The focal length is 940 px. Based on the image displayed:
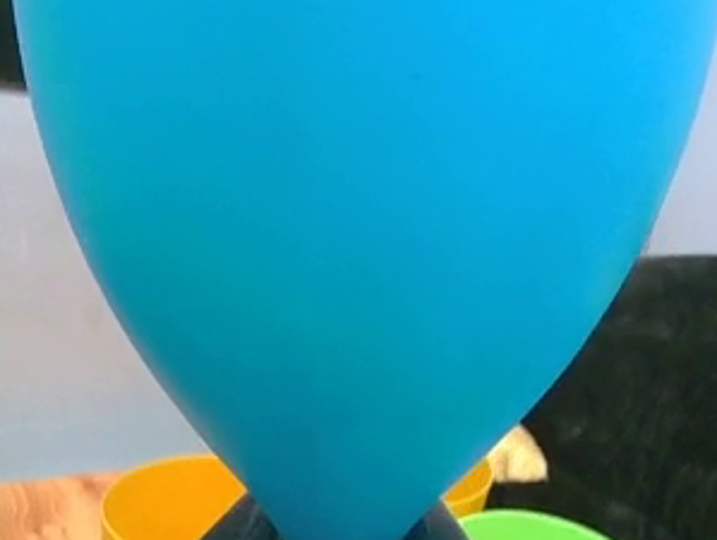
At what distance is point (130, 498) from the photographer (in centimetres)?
35.3

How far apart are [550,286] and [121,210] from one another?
0.041 meters

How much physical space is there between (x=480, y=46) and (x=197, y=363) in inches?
1.63

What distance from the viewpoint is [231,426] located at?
9.8 cm

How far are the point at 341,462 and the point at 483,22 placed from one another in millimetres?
48

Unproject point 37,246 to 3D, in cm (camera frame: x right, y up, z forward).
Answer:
(-22.1, 1.5, 65.4)

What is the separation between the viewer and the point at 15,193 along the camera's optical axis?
0.637 m

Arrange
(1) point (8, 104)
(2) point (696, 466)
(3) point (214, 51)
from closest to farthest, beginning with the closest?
(3) point (214, 51) → (2) point (696, 466) → (1) point (8, 104)

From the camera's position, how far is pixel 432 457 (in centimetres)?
10.0

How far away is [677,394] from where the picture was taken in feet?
1.483

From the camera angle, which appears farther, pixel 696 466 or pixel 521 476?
pixel 521 476

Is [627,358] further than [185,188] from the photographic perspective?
Yes

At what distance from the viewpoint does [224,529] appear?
120 millimetres

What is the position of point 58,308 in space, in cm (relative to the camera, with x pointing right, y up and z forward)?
(-21.4, -2.9, 67.4)

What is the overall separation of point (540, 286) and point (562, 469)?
1.331 ft

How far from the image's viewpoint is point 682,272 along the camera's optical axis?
52.6 centimetres

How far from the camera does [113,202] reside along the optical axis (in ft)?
0.293

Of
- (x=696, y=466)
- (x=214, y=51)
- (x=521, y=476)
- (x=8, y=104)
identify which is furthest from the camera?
(x=8, y=104)

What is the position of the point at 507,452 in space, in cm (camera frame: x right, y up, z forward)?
(8.1, -10.0, 50.0)

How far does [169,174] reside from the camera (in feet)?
0.278

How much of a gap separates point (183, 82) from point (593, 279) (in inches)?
1.71

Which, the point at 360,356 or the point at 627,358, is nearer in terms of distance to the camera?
the point at 360,356

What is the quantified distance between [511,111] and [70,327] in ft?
2.114
